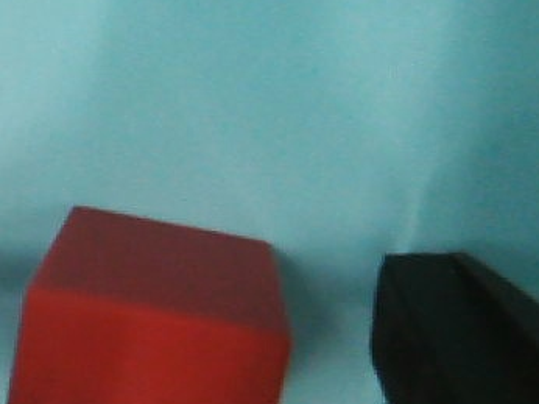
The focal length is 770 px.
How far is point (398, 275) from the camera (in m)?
0.111
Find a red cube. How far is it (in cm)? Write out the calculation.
Location: (153, 347)
Edges: (18, 350), (279, 393)
Apparent span = √((279 − 18)² + (393 − 350)²) = 265 px
Physical span ≈ 3.5 cm
Distance from the camera = focal length × physical span / apparent span = 770 × 3.5 / 265 = 10.2 cm
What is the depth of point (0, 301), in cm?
13.6
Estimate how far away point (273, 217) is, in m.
0.144
